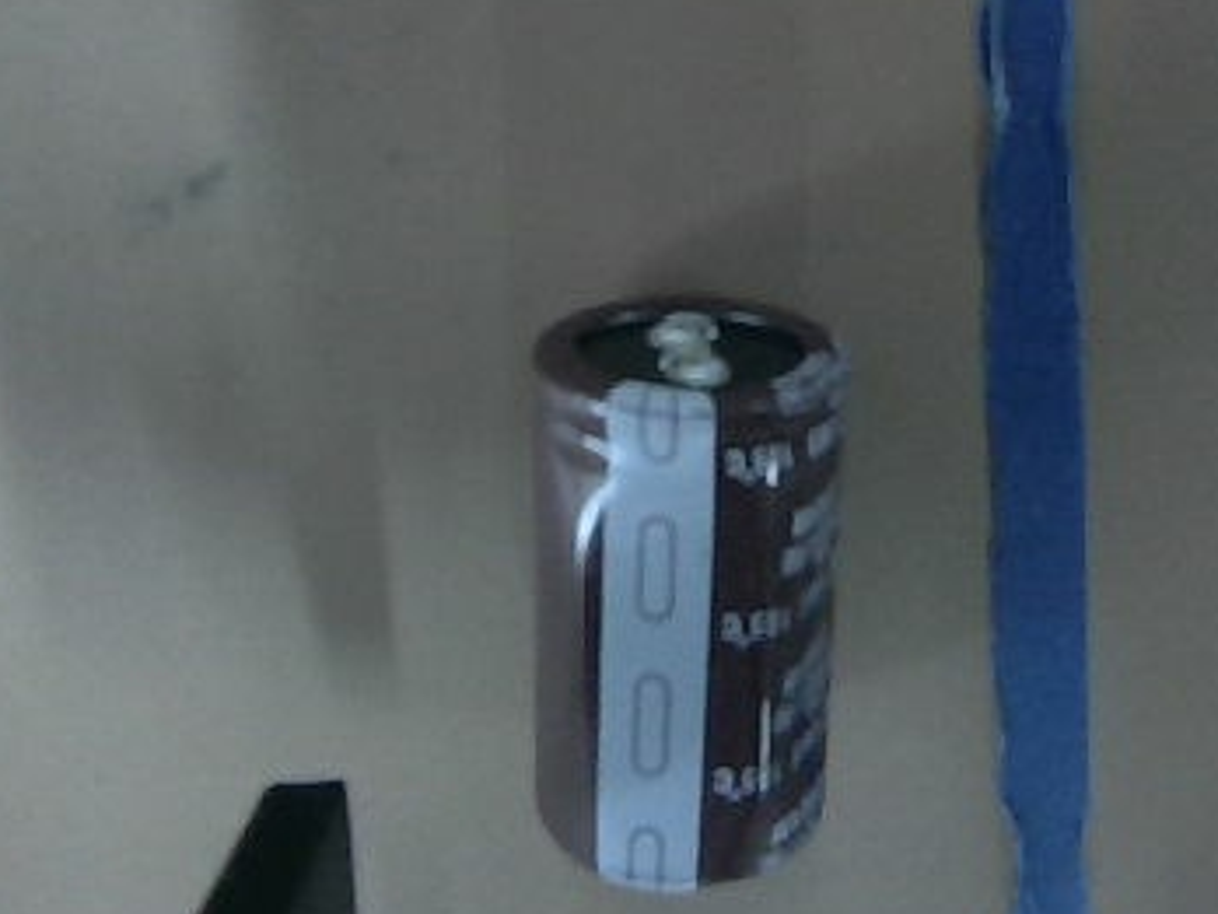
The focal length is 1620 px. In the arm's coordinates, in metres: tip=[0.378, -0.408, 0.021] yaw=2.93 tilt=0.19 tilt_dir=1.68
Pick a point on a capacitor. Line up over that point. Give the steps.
Capacitor: at (687, 439)
Going straight down, the gripper lands at: (817, 818)
Gap right in the image ≈ -0.012 m
Gap up in the image ≈ 0.043 m
Image right, in the arm's axes = (cos(yaw), sin(yaw)) = (cos(2.93), sin(2.93)) = (-0.978, 0.210)
Image up, in the arm's axes = (-sin(yaw), cos(yaw)) = (-0.210, -0.978)
Move = gap right * image right + gap up * image up = -0.012 * (-0.978, 0.210) + 0.043 * (-0.210, -0.978) = (0.003, -0.045) m
New position = tip + move = (0.378, -0.408) + (0.003, -0.045) = (0.381, -0.453) m
Length of the move = sqrt(0.003^2 + (-0.045)^2) = 0.045 m
Already lined up (within 0.02 m)? 0.045 >= 0.02, so no
